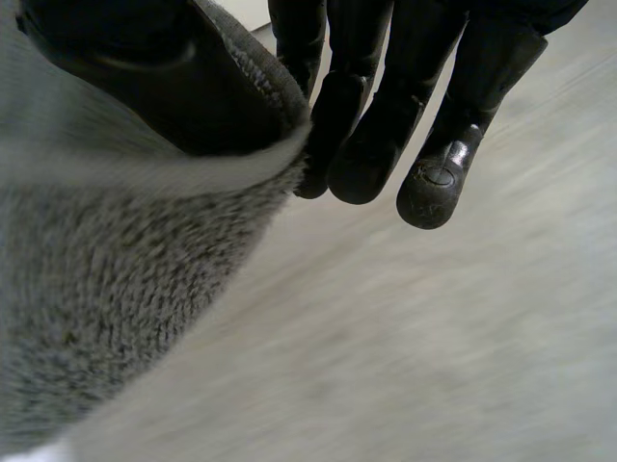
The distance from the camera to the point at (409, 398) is fifty-eight centimetres.
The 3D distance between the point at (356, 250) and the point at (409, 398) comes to twenty-five centimetres.
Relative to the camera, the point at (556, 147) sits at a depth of seventy-three centimetres.
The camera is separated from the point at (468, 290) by sixty-four centimetres.
